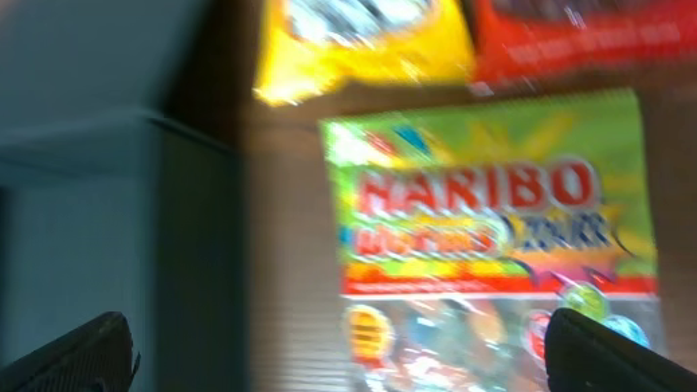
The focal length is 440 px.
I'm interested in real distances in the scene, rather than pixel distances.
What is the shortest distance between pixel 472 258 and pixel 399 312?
1.61 inches

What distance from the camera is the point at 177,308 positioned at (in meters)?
0.189

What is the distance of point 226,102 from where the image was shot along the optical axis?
0.858 ft

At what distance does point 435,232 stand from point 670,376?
0.138m

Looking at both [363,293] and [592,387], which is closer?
[592,387]

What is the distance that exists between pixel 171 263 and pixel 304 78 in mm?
113

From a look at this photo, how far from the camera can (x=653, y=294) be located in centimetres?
18.4

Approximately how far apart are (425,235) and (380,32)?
0.332 feet

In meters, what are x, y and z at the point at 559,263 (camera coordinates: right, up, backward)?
(0.091, -0.029, -0.192)

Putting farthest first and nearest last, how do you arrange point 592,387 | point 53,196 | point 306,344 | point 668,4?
point 53,196 → point 306,344 → point 668,4 → point 592,387

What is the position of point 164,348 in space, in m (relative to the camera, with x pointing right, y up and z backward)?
(-0.075, -0.062, -0.176)

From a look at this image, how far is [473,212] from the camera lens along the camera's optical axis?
0.203 meters

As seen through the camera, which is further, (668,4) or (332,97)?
(332,97)

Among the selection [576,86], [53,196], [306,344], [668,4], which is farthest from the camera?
[53,196]

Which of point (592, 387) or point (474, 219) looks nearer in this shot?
point (592, 387)

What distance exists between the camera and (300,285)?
23.5cm

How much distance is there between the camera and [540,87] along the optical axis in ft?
0.693

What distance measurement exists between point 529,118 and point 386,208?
3.11 inches

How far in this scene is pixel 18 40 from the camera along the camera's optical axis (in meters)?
0.260

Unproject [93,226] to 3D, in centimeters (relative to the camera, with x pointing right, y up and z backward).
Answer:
(-16.5, -1.9, -27.4)

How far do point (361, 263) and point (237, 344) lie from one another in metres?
0.082

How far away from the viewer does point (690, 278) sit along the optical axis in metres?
0.189

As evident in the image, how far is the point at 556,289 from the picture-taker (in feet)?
0.625
